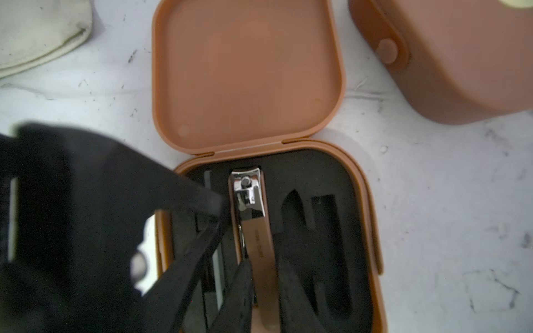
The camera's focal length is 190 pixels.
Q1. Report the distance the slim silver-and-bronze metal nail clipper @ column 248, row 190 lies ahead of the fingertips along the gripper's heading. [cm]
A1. 1.5

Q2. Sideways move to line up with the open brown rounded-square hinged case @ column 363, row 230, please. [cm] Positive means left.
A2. -4.7

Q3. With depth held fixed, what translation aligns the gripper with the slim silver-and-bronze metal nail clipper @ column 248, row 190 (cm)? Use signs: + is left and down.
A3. [0.8, -3.5]

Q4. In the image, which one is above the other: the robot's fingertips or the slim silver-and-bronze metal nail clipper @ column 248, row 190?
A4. the slim silver-and-bronze metal nail clipper @ column 248, row 190

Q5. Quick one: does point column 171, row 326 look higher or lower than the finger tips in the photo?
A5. lower

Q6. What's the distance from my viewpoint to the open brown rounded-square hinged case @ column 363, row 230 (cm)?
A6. 8.8

